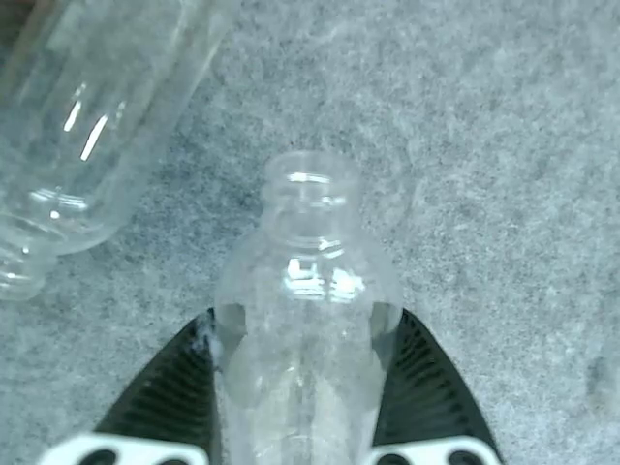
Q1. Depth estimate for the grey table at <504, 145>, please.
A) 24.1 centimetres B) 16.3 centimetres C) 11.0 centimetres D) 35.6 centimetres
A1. B

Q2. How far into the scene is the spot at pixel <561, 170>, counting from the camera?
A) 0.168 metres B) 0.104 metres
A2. A

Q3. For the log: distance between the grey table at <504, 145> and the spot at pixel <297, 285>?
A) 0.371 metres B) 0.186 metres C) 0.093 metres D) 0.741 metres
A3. C

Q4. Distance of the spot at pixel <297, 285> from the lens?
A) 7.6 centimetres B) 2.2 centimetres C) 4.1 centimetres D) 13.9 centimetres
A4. D

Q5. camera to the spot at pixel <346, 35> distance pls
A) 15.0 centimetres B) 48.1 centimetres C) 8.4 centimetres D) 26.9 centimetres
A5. A

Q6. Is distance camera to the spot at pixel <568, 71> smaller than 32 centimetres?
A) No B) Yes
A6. B

